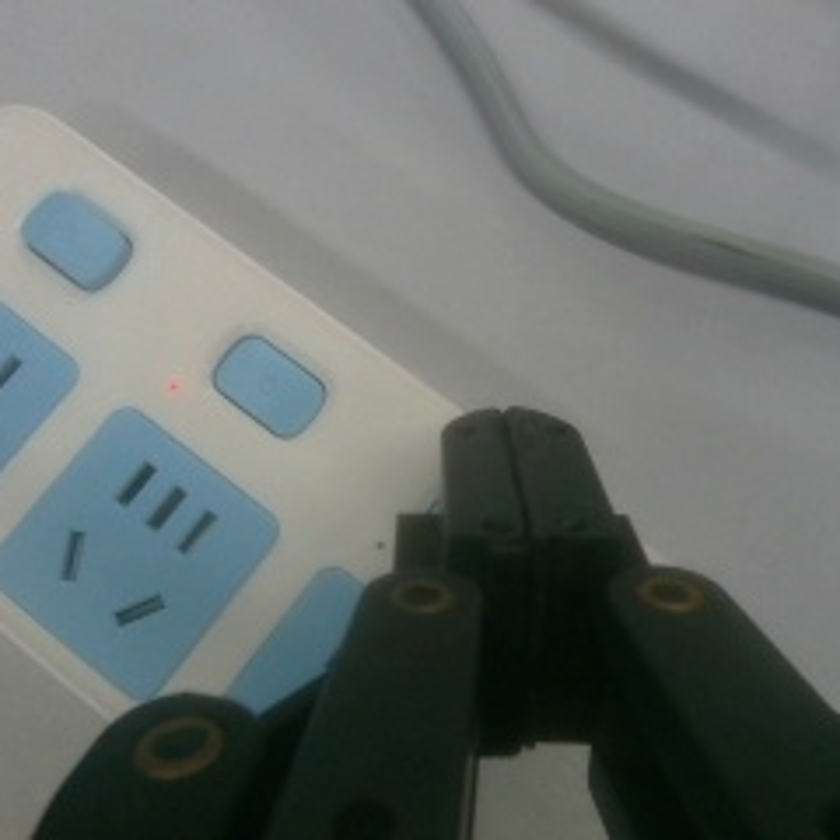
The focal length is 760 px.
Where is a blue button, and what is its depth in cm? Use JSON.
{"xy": [75, 236], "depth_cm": 12.8}
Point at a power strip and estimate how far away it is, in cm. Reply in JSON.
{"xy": [89, 411], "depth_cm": 12.2}
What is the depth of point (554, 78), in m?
0.17
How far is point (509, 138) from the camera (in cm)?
16.3
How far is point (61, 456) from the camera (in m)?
0.12
